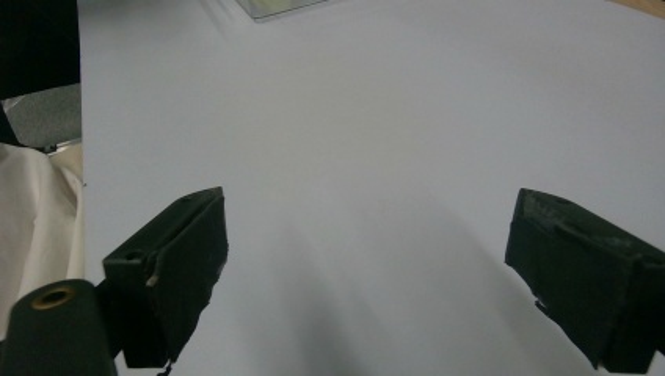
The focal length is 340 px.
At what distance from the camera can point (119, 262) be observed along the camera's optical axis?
6.0 cm

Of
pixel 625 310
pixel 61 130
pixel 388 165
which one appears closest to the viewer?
pixel 625 310

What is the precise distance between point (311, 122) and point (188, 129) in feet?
0.306

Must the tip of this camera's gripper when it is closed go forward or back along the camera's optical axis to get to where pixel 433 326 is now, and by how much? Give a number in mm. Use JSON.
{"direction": "forward", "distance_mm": 39}

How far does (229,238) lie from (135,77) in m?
0.219

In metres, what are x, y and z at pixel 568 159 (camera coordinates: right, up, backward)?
(0.147, 0.018, -0.211)

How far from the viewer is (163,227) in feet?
0.232

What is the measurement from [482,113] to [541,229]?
0.187m

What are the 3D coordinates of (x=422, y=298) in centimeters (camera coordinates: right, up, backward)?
(4.3, -5.2, -16.1)

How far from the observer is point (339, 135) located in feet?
0.785

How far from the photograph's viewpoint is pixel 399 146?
0.228 m

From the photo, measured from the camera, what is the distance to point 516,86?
10.32 inches

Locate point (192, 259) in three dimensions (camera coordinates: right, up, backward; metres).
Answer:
(-0.030, -0.016, -0.074)

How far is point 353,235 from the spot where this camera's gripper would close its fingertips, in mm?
76

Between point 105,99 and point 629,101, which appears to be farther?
point 105,99

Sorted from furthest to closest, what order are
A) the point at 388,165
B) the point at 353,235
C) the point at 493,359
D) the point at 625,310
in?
the point at 388,165
the point at 353,235
the point at 493,359
the point at 625,310

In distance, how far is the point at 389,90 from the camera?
0.270 m

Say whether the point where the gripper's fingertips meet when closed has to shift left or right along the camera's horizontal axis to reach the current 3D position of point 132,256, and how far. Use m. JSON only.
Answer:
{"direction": "left", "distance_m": 0.046}

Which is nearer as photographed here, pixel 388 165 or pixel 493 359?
pixel 493 359

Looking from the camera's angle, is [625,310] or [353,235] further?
[353,235]

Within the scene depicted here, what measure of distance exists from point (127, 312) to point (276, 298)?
0.109 metres

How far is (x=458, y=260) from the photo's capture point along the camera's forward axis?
0.172 meters

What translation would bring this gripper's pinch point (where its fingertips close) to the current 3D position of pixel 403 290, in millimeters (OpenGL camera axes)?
(26, -43, -51)

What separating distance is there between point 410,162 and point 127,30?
0.365 meters

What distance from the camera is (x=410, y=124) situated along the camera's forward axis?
242mm

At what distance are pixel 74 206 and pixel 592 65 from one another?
428mm

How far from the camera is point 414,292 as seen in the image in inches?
6.42
